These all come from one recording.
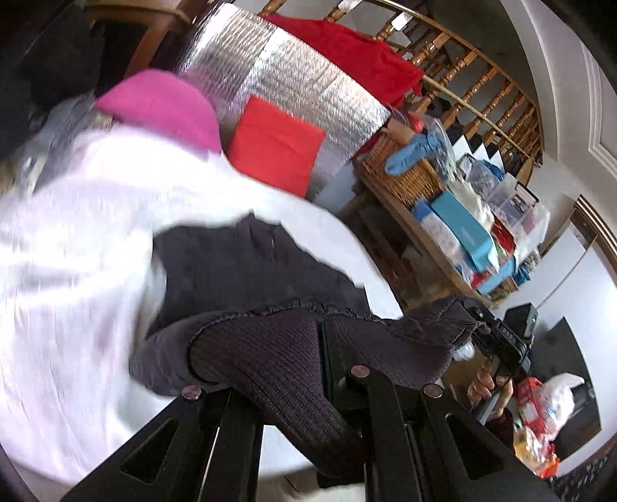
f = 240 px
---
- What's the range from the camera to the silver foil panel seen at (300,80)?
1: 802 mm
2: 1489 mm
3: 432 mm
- 1
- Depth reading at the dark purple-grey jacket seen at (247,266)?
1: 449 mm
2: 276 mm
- 1
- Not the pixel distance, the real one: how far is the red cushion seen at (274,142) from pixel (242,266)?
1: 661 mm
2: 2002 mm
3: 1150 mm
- 1
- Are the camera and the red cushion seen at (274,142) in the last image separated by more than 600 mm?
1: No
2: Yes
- 2
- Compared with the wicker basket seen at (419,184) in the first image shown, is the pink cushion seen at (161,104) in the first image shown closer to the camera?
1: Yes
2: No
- 1
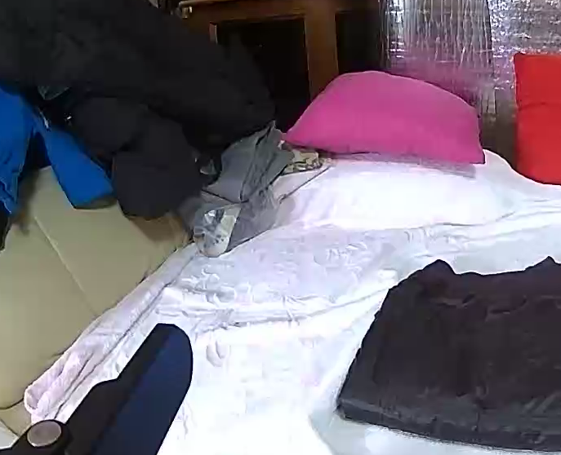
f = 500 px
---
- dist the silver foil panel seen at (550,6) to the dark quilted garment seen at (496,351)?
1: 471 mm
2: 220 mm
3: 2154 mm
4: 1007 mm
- 4
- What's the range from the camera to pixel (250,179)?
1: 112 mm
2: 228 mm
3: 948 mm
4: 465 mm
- 3
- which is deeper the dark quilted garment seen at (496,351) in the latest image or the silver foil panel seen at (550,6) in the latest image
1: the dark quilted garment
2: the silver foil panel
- 2
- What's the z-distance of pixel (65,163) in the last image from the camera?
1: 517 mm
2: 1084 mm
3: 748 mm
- 3
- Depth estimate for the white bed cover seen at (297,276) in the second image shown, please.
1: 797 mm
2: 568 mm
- 1
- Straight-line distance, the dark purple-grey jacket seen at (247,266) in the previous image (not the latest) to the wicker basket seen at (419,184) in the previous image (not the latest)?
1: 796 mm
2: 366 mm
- 1
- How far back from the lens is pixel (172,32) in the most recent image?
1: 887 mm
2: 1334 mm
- 1
